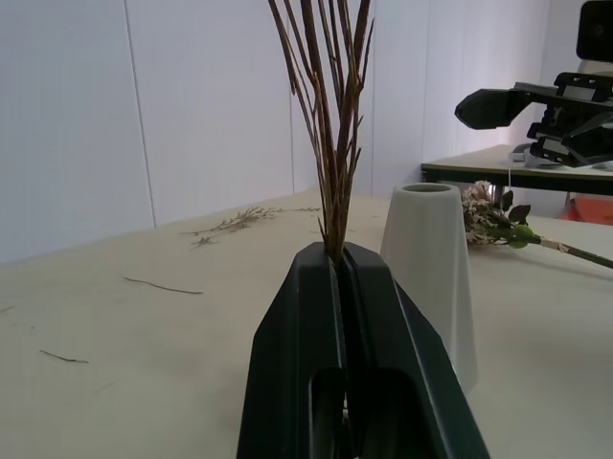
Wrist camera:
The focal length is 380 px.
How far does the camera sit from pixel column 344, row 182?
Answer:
around 8.9 cm
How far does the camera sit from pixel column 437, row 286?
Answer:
around 23.6 cm
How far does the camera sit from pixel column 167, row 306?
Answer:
around 41.7 cm
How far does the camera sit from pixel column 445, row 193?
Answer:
around 23.2 cm
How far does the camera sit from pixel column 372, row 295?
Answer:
around 7.0 cm
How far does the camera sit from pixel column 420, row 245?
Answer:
around 23.4 cm
